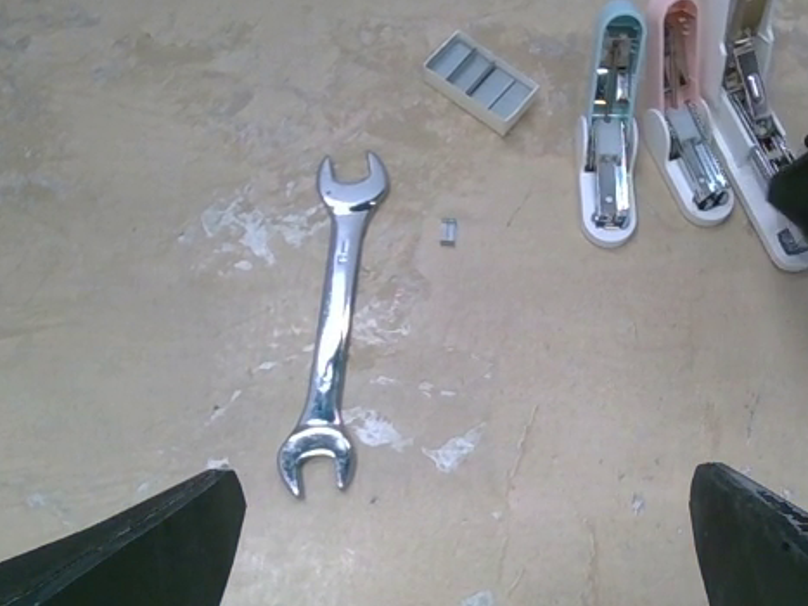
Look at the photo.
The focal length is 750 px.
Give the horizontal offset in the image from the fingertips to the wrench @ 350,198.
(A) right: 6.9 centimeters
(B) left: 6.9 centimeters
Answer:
B
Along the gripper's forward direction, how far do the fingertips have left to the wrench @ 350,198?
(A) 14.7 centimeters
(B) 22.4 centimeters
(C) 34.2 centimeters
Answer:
B
